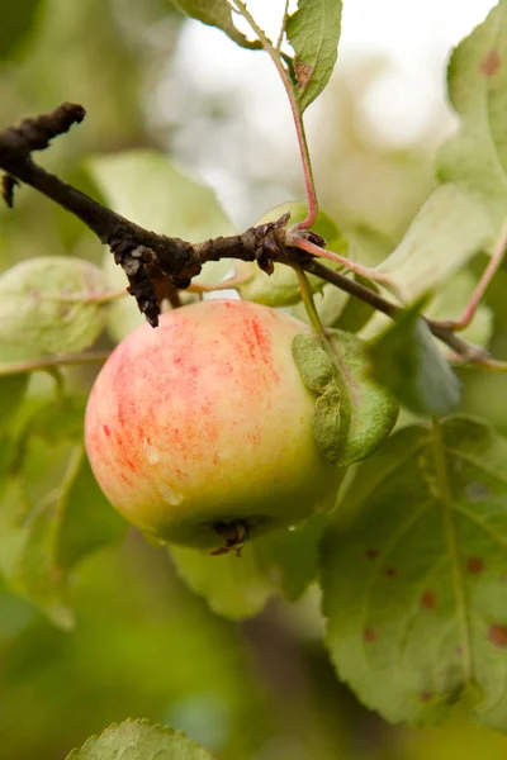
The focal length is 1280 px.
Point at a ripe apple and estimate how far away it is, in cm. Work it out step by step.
Pixel: (209, 427)
Opposite edges: (166, 313), (250, 536)
Size in the image = sqrt((250 - 166)^2 + (536 - 313)^2) = 238 px
Physical size ≈ 6.5 cm
Distance = focal length * physical size / size in the image = 1280 * 6.5 / 238 = 35.0 cm
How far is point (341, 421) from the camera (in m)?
0.35
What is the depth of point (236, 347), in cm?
35.2
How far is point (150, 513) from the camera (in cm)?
35.6
